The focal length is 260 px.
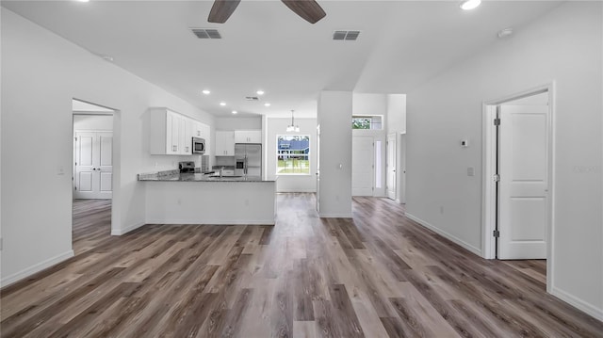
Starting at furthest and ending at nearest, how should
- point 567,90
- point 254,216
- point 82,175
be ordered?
point 82,175 > point 254,216 > point 567,90

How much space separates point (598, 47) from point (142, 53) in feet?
16.0

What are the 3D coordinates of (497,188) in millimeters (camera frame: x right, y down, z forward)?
(2549, 258, 3354)

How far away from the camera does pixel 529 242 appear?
334 cm

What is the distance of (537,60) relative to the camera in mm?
2682

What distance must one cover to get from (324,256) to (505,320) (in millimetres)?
1866

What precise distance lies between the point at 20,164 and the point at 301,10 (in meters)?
3.22

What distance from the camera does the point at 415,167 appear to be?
526 cm

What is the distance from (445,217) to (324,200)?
230 centimetres

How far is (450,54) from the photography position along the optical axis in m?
3.58

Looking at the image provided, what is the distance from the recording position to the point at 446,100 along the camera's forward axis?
423cm

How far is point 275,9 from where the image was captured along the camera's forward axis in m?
2.50

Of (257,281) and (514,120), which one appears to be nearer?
(257,281)

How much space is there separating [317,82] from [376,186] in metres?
5.12

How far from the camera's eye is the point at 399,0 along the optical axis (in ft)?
7.77

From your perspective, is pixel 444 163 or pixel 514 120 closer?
pixel 514 120

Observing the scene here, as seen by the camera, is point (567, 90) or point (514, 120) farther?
point (514, 120)

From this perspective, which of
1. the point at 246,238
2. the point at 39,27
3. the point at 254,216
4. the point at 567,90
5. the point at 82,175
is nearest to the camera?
the point at 567,90

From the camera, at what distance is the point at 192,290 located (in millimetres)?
2451

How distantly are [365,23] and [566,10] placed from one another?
1834 mm

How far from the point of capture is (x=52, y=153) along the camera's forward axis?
3.00 m

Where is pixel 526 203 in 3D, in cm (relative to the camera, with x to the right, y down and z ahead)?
(290, 45, 332)

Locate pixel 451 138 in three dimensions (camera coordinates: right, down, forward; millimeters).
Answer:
(2380, -478, 4074)
